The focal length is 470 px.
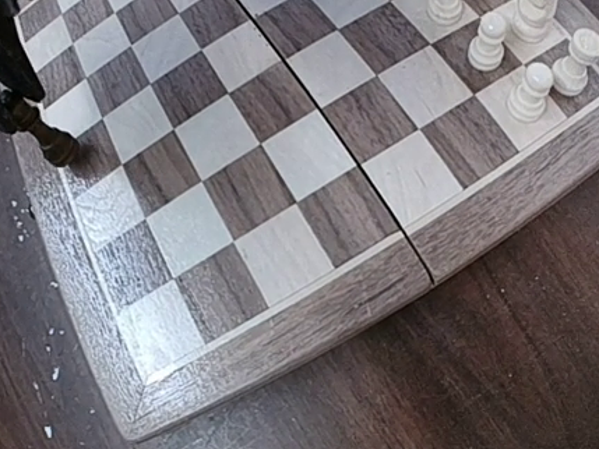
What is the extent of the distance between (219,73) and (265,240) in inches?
3.25

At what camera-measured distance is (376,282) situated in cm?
17.5

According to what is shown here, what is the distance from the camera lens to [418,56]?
0.194 metres

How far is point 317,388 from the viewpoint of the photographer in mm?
194

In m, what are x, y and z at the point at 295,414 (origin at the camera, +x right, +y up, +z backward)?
(-0.001, -0.081, -0.192)

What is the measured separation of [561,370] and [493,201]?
0.081 meters

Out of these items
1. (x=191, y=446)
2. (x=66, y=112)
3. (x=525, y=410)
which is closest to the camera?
(x=525, y=410)

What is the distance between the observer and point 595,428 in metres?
0.167

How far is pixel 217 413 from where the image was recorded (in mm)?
198

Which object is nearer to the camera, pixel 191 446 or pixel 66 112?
pixel 191 446

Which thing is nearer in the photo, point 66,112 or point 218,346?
point 218,346

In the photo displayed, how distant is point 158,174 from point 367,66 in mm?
103

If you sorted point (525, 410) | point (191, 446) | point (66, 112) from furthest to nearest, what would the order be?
point (66, 112), point (191, 446), point (525, 410)

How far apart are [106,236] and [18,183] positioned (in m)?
0.099

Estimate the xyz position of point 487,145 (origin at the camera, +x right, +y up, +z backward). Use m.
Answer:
(0.076, 0.031, -0.179)

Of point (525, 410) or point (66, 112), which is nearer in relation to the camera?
point (525, 410)

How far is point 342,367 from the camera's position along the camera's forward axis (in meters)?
0.194

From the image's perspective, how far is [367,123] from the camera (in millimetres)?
190

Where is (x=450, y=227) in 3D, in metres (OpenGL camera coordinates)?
(0.057, -0.001, -0.175)

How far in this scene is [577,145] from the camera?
6.80 inches

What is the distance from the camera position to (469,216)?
0.174 metres

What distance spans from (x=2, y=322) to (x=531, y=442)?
0.277 meters
